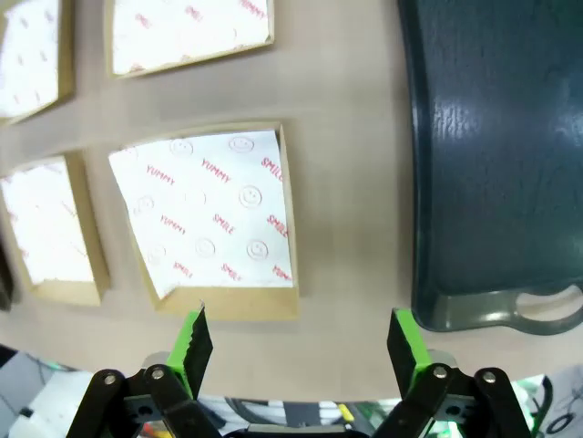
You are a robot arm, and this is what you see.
1. How far is the lined box @ (x=213, y=220) from where the picture was taken?
Somewhere near 265 mm.
2. does point (x=475, y=149) sit closer to the lens than point (x=333, y=302) does
(yes/no)
Yes
3. Does point (x=315, y=46) lie beyond 80 mm of the camera? (yes/no)
Yes
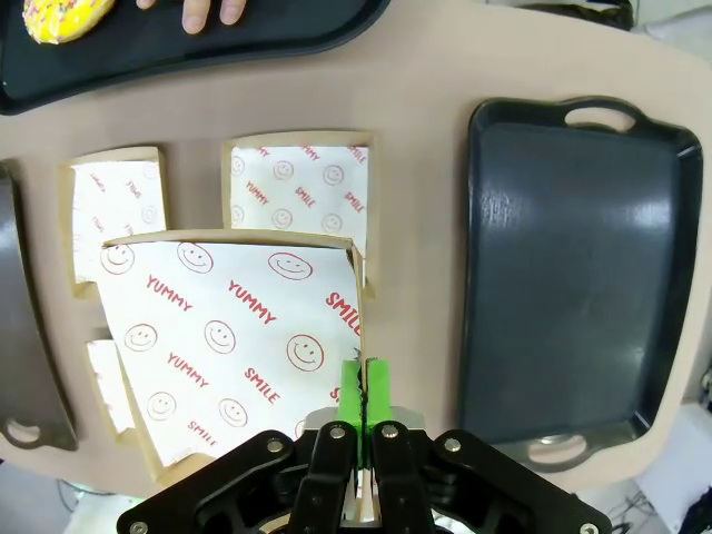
4. How far is point (x=527, y=355) from where the picture was taken?
Somewhere near 397 mm.
5. does point (x=570, y=67) sit closer to the lens than point (x=197, y=263) does
(yes/no)
No
6. Does point (x=19, y=349) lie beyond 800 mm of the camera? (yes/no)
No
